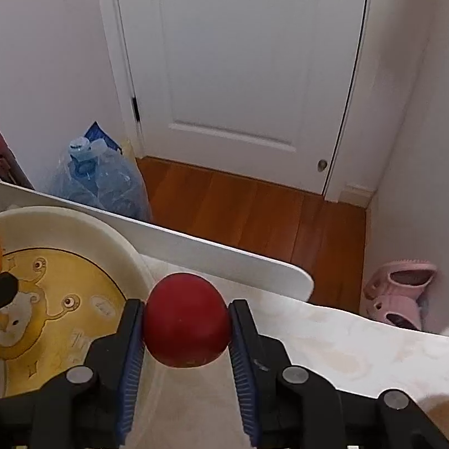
**How wide should I open the fingers to get around the small red fruit located at (187, 327)? Answer in a sentence.**
The true width of the small red fruit located at (187, 327) is 1.1 in.

**At what distance from the camera does the small red fruit located at (187, 327) appear? Answer in a sentence.**
The small red fruit located at (187, 327) sits 4.1 in from the camera.

